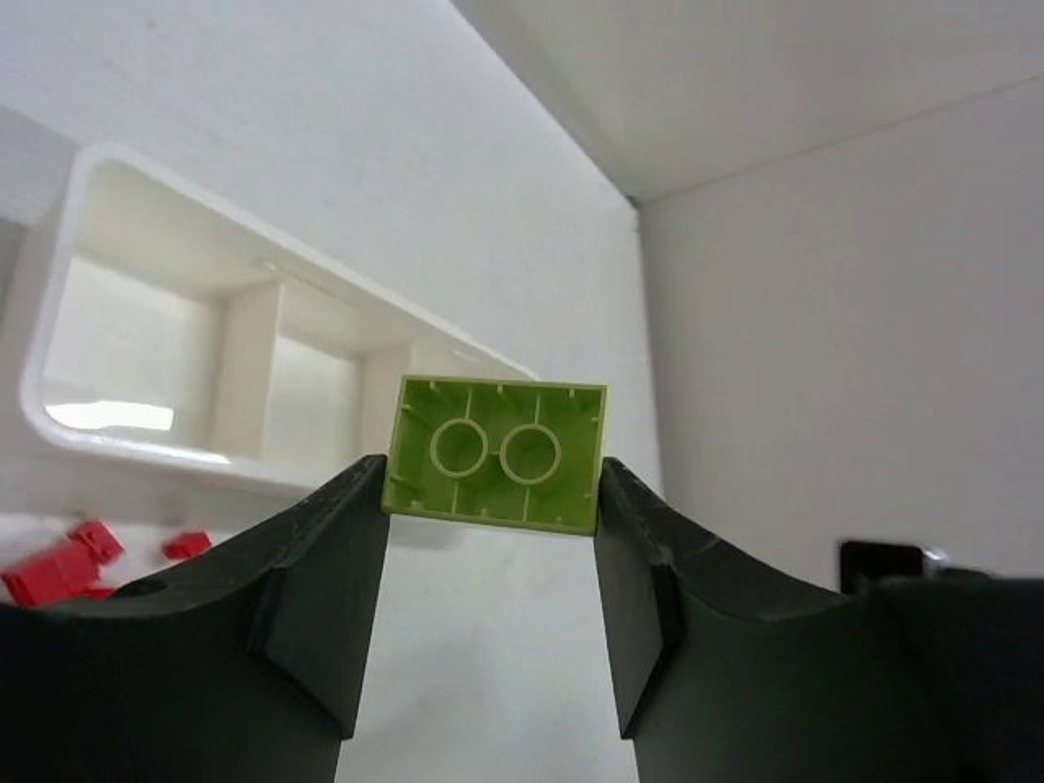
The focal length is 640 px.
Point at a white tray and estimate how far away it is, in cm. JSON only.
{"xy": [180, 338], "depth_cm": 26.8}
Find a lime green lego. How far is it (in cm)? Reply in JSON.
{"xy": [486, 452], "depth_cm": 13.7}
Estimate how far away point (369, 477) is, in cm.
13.0
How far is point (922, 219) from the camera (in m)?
0.709
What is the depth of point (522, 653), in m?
0.459
